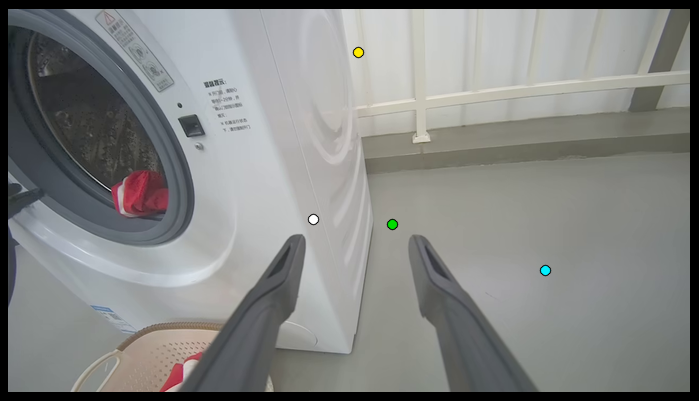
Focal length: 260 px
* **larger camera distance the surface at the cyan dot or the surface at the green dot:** the surface at the green dot
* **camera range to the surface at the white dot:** 34 cm
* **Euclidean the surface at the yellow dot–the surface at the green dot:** 74 cm
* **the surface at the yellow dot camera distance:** 106 cm
